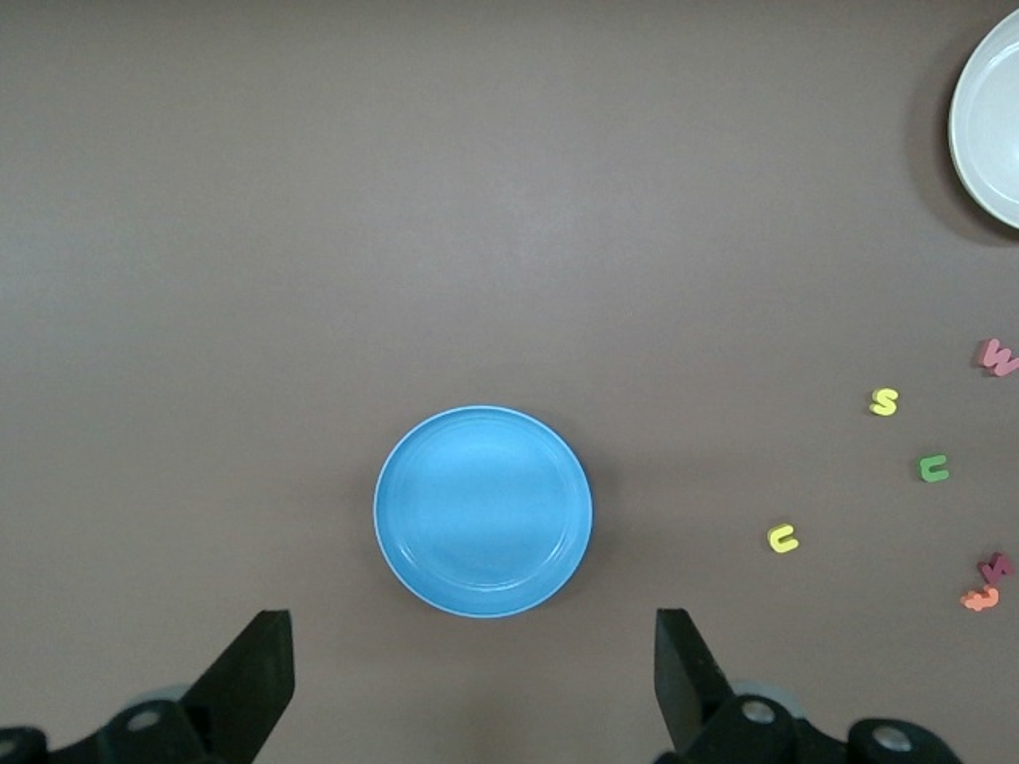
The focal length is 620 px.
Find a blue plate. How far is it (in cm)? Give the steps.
Pixel: (483, 494)
Endpoints: (374, 511), (591, 511)
Apparent span = 591 − 374 = 217 px
Real span ≈ 19.8 cm
Distance = focal length × real span ÷ apparent span = 620 × 19.8 ÷ 217 = 56.6 cm
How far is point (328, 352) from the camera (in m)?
0.570
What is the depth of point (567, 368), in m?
0.565
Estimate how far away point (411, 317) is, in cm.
56.4
